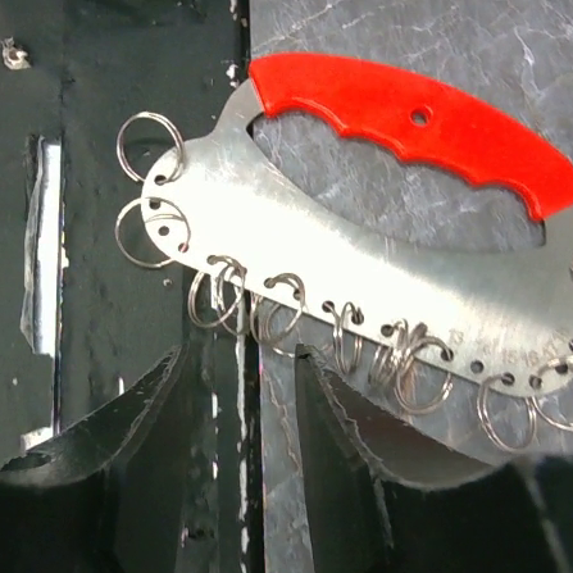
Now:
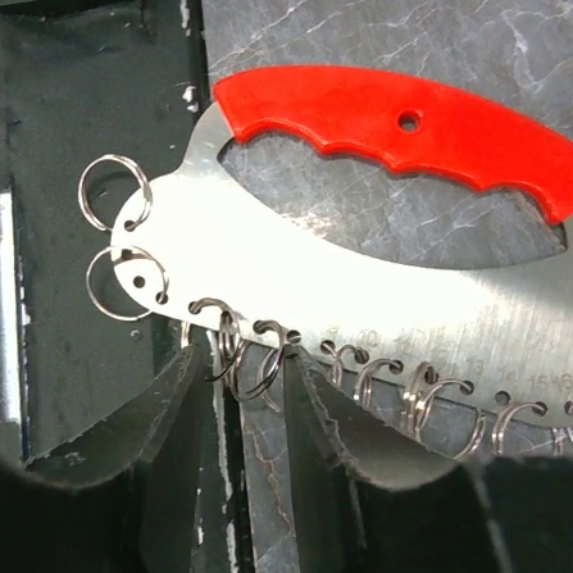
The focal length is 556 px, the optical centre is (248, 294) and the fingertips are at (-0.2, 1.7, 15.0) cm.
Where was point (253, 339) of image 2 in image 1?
[264, 294]
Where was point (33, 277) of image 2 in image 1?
[74, 223]
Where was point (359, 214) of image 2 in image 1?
[378, 192]
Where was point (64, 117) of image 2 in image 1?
[116, 80]
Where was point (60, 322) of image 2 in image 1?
[97, 266]
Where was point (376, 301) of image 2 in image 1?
[378, 274]
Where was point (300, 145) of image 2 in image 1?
[327, 126]
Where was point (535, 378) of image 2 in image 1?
[506, 352]
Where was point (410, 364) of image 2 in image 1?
[399, 329]
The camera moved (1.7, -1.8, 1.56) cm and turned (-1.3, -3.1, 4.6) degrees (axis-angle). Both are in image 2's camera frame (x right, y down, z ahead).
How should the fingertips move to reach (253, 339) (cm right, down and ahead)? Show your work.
In image 1: (264, 294)
Lens distortion: small
Corrected for the turn = (264, 294) rotated by (1.3, 3.1, -4.6) degrees = (294, 279)
Parallax in y = 279 − 339 = -60 px
Pixels from centre = 279 − 294 = -15 px
Depth = (focal length × move down − pixels from centre × move ahead) ÷ parallax = (556 × (-1.8) − (-15) × 1.56) ÷ (-60) = (-1000.8 − (-23.4)) ÷ (-60) = -977.4 ÷ (-60) = 16.3 cm
Right of the camera = (x − centre x) × depth ÷ focal length = (253 − 248) × 16.3 ÷ 556 = 0.1 cm
Down from the camera = (y − centre y) × depth ÷ focal length = (339 − 294) × 16.3 ÷ 556 = 1.3 cm
From the fingertips = (right, down, depth) − fingertips = (0.1, 1.3, 16.3) − (-0.2, 1.7, 15.0) = (0.3, -0.4, 1.3) cm
If I closed now, would that point be between the fingertips? maybe
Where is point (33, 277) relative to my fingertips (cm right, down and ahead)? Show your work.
In image 1: (74, 223)
Lens distortion: small
Corrected for the turn = (74, 223) rotated by (1.3, 3.1, -4.6) degrees = (101, 224)
Parallax in x = 101 − 33 = 68 px
Pixels from centre = 101 − 248 = -147 px
Depth = (focal length × move right − pixels from centre × move ahead) ÷ parallax = (556 × 1.7 − (-147) × 1.56) ÷ 68 = (945.2 − (-229.32)) ÷ 68 = 1174.52 ÷ 68 = 17.3 cm
Right of the camera = (x − centre x) × depth ÷ focal length = (33 − 248) × 17.3 ÷ 556 = -6.7 cm
Down from the camera = (y − centre y) × depth ÷ focal length = (277 − 294) × 17.3 ÷ 556 = -0.5 cm
From the fingertips = (right, down, depth) − fingertips = (-6.7, -0.5, 17.3) − (-0.2, 1.7, 15.0) = (-6.5, -2.2, 2.3) cm
If I closed now, would that point be between the fingertips? no
